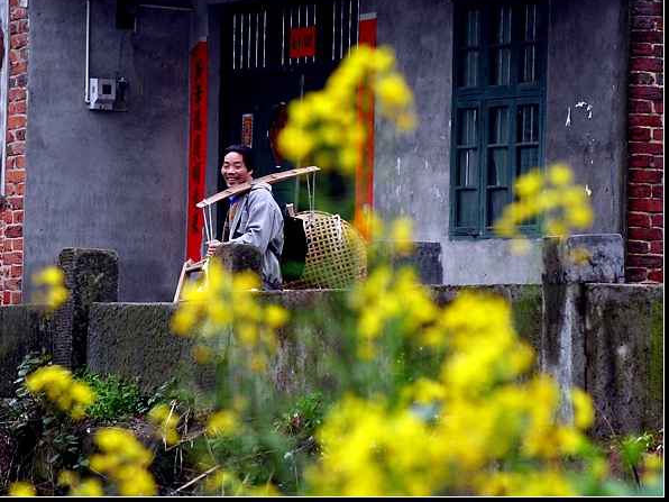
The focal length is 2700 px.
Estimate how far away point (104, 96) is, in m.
23.47
